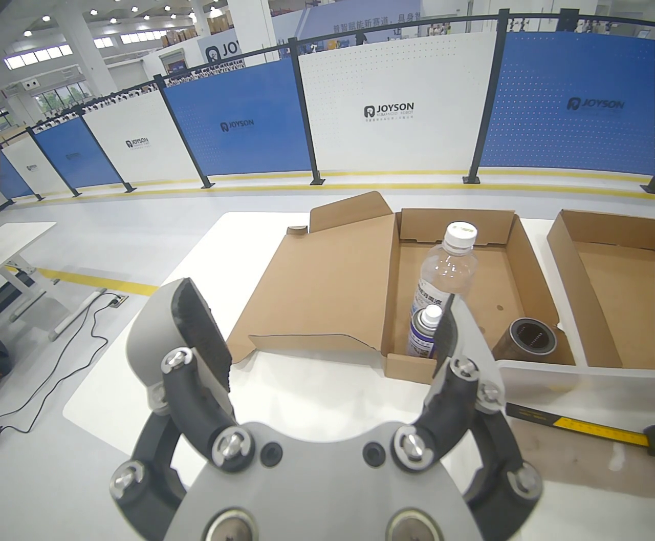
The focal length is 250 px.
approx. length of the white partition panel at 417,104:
1406mm
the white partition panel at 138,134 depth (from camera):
2783mm
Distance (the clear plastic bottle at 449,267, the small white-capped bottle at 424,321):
67mm
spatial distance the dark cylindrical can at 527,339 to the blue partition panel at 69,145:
5174mm
